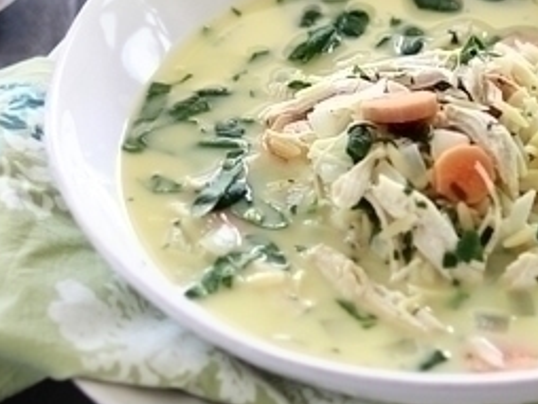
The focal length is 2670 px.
The maximum extent of the carrot piece seen at [399, 108] is roughly 2.3 cm.
